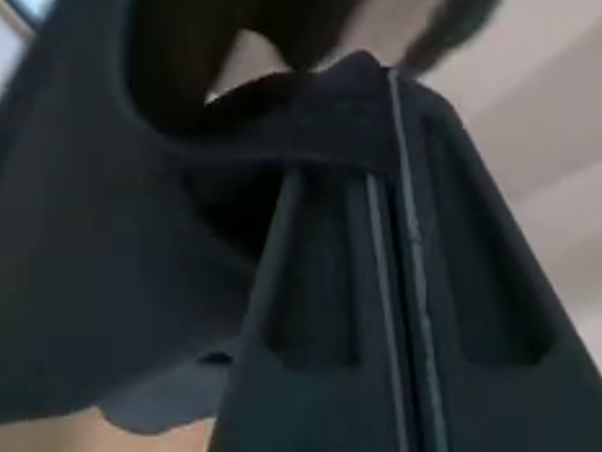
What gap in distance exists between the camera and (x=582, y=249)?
3.529 feet

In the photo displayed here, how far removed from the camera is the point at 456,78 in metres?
1.049

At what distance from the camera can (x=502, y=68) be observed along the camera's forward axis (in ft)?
3.250

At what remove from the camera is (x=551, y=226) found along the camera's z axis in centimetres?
108.8

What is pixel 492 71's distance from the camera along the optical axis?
3.303ft

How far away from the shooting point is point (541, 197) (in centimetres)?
106.0
